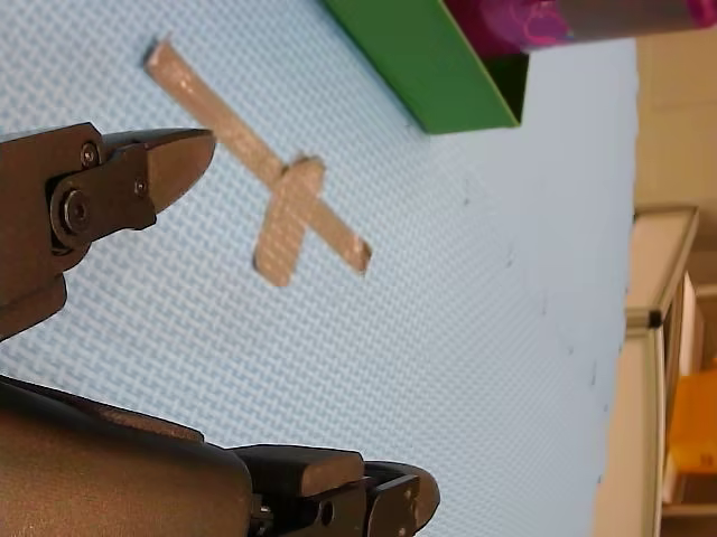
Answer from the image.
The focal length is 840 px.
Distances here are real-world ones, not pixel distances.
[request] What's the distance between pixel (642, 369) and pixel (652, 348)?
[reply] 4.8cm
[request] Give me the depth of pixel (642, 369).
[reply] 145.1cm
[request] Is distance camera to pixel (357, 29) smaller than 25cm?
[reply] nope
